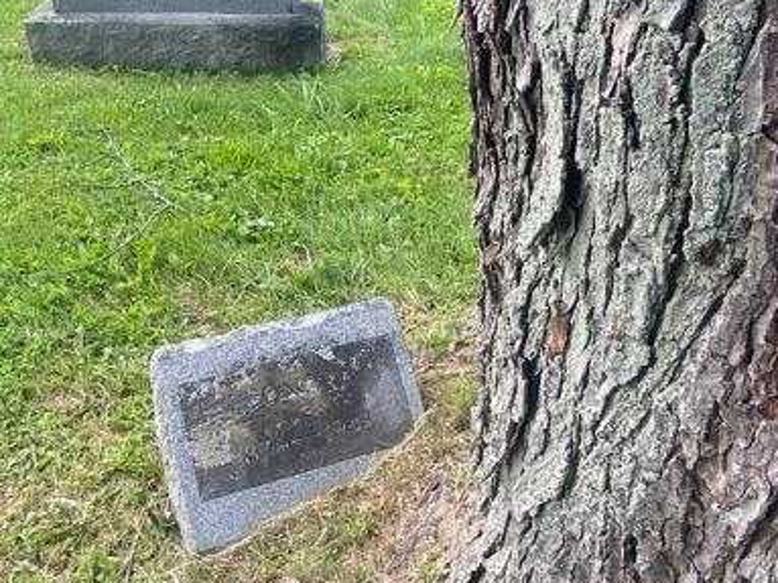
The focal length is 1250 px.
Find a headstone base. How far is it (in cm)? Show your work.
Position in the image: (181, 41)
Opposite edges: (27, 39), (323, 43)
Apparent size = √((323 - 27)² + (43 - 39)²) = 296 px
Actual size ≈ 110.5 cm
Depth = focal length · actual size / apparent size = 1250 · 110.5 / 296 = 466.6 cm
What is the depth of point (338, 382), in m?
2.47
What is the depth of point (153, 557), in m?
2.33
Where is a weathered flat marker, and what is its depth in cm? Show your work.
Position in the image: (279, 415)
Opposite edges: (167, 478), (405, 342)
Apparent size = √((405 - 167)² + (478 - 342)²) = 274 px
Actual size ≈ 53.2 cm
Depth = focal length · actual size / apparent size = 1250 · 53.2 / 274 = 242.7 cm
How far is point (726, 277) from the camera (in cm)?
139.9
